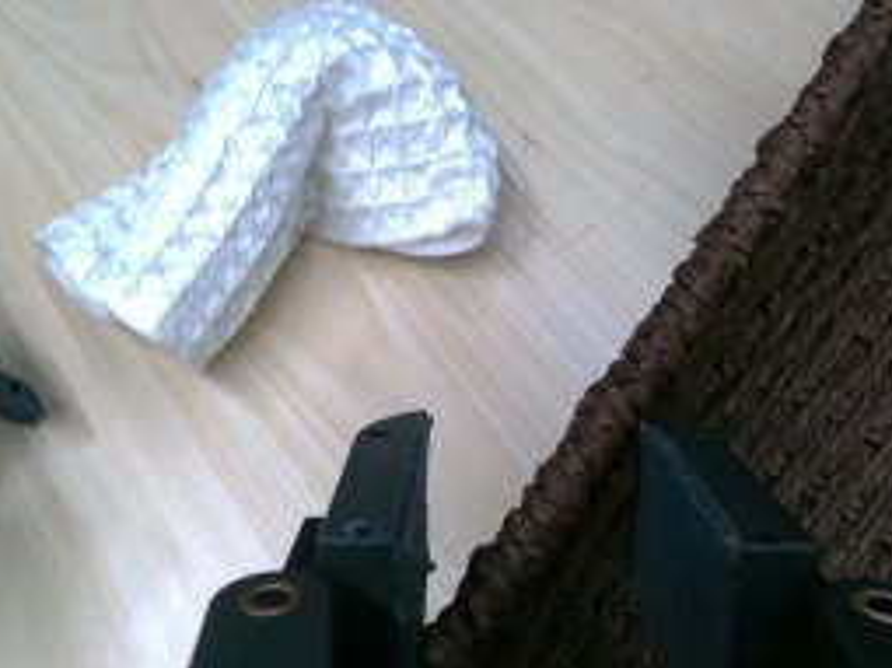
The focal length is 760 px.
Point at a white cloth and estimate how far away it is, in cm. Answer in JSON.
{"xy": [337, 148], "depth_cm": 24.2}
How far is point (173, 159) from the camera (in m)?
0.225
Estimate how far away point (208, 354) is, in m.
0.234
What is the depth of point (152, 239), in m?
0.215
